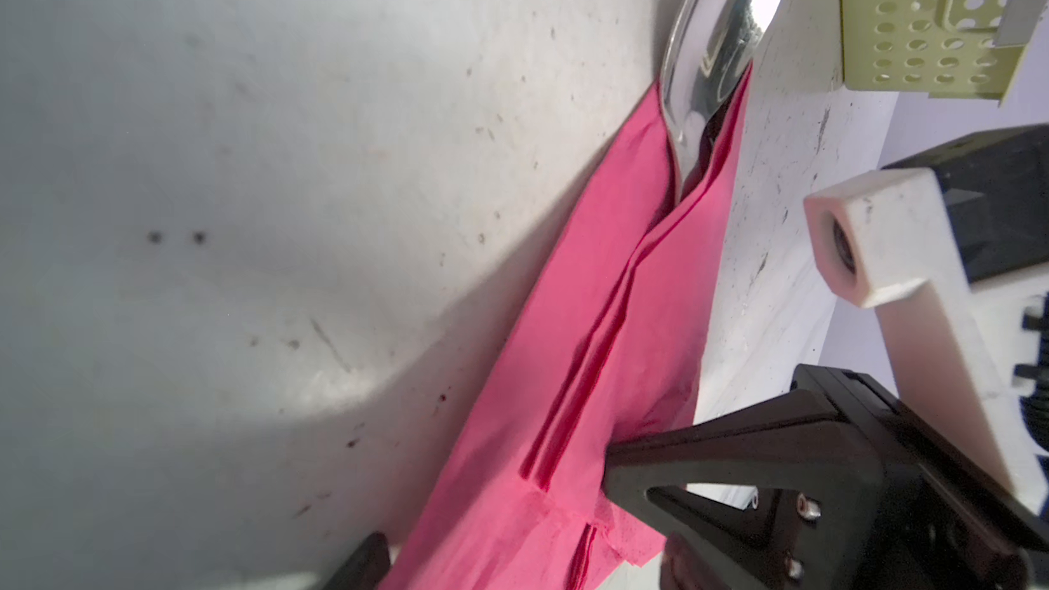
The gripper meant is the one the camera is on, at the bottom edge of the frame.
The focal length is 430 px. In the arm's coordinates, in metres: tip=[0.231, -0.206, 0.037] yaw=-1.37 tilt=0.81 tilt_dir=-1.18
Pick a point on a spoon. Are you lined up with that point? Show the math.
Spoon: pixel (722, 26)
Spot straight below the gripper: (469, 516)
Gap right in the picture ≈ 0.082 m
Gap up in the picture ≈ 0.111 m
Picture right, in the arm's axes = (cos(yaw), sin(yaw)) = (cos(-1.37), sin(-1.37)) = (0.199, -0.980)
Picture up, in the arm's axes = (-sin(yaw), cos(yaw)) = (0.980, 0.199)
Move = gap right * picture right + gap up * picture up = 0.082 * (0.199, -0.980) + 0.111 * (0.980, 0.199) = (0.125, -0.058) m
Target = tip + move = (0.231, -0.206) + (0.125, -0.058) = (0.356, -0.264) m
Length of the move = sqrt(0.125^2 + (-0.058)^2) = 0.138 m
Lined up (within 0.02 m)? 0.138 >= 0.02, so no
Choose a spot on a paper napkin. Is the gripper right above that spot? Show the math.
Paper napkin: pixel (590, 336)
Spot straight below the gripper: (469, 516)
Gap right in the picture ≈ 0.044 m
Gap up in the picture ≈ 0.033 m
Picture right, in the arm's axes = (cos(yaw), sin(yaw)) = (cos(-1.37), sin(-1.37)) = (0.199, -0.980)
Picture up, in the arm's axes = (-sin(yaw), cos(yaw)) = (0.980, 0.199)
Move = gap right * picture right + gap up * picture up = 0.044 * (0.199, -0.980) + 0.033 * (0.980, 0.199) = (0.041, -0.037) m
Target = tip + move = (0.231, -0.206) + (0.041, -0.037) = (0.272, -0.243) m
Length of the move = sqrt(0.041^2 + (-0.037)^2) = 0.055 m
Lined up (within 0.02 m)? 0.055 >= 0.02, so no
